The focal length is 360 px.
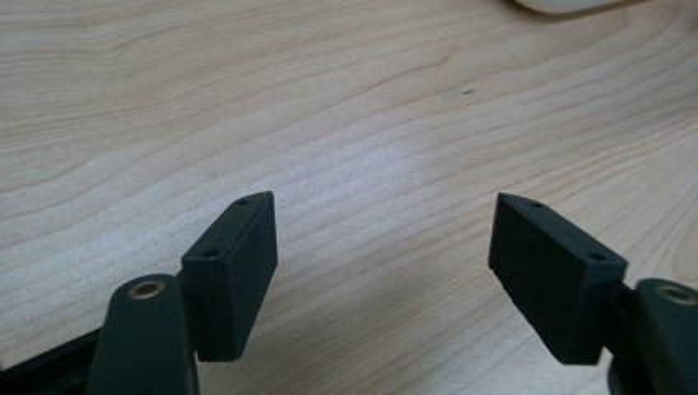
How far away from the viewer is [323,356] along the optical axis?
11.0 cm

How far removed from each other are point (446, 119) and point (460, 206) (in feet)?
0.136

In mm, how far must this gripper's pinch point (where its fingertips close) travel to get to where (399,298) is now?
29

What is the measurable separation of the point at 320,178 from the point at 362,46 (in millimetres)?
72

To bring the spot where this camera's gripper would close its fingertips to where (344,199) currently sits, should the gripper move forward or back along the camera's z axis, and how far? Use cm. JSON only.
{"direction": "forward", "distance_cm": 1.9}

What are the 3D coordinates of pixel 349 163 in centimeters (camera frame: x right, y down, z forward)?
(0.0, -1.3, 14.0)

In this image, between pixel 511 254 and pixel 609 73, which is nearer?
pixel 511 254

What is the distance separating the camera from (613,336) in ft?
0.213

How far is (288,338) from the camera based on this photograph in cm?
11.1

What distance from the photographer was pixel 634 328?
0.060 metres

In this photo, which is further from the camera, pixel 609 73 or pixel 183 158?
pixel 609 73

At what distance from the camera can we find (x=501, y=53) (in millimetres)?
180

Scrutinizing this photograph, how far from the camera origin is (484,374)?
0.116 metres

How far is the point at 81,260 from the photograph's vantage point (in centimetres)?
11.0

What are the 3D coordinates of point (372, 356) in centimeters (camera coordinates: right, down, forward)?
(0.7, 5.0, 11.3)

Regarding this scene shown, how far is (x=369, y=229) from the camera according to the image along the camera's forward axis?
0.426 ft

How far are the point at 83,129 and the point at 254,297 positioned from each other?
0.325 ft

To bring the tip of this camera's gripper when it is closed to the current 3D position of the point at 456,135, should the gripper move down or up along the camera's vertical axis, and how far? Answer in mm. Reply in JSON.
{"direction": "up", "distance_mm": 34}

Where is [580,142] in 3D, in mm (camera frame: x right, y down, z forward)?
(107, -26, 164)

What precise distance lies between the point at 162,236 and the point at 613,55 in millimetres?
239

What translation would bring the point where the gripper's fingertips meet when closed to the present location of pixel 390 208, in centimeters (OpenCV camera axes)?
(0.6, -0.4, 2.1)

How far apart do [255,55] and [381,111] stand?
0.194ft

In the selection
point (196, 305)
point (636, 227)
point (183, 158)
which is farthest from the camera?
point (636, 227)

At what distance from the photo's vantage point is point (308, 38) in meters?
0.163

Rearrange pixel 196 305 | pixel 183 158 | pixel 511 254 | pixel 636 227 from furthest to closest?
pixel 636 227, pixel 183 158, pixel 511 254, pixel 196 305

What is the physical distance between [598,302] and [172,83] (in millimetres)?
153

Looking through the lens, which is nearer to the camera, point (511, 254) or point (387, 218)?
point (511, 254)
